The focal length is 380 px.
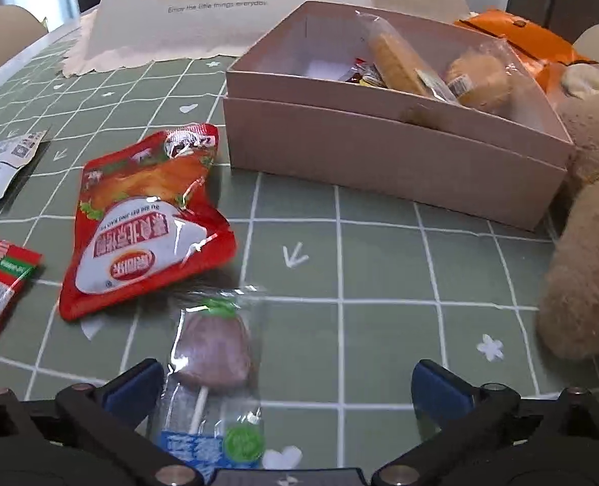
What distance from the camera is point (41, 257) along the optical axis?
0.180m

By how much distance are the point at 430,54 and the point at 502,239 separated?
0.209m

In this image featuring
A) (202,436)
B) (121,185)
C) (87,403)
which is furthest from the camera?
(121,185)

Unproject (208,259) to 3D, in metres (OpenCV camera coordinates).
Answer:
(-0.040, 0.007, 0.163)

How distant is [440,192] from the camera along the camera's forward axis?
8.23 inches

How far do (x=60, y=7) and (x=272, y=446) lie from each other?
10.841ft

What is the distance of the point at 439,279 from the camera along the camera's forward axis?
18.2cm

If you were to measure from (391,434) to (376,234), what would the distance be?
105 millimetres

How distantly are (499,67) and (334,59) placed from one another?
157 mm

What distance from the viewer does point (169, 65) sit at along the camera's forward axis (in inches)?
14.17

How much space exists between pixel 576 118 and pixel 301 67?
0.771 feet

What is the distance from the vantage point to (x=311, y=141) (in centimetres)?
20.7

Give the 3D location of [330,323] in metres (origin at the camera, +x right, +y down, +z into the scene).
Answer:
(0.014, 0.036, 0.165)

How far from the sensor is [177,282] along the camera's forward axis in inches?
6.97

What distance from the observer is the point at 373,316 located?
167mm

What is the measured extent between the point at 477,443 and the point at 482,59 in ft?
1.009

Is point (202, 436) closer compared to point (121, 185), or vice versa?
point (202, 436)

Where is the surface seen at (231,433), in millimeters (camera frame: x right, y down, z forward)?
(-26, 72, 129)

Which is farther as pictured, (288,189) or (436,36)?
(436,36)

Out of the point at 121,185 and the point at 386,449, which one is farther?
the point at 121,185

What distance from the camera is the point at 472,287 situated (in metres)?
0.179

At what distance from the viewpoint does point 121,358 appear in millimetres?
148

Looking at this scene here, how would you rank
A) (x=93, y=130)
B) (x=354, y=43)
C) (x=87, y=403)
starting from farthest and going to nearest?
(x=354, y=43), (x=93, y=130), (x=87, y=403)
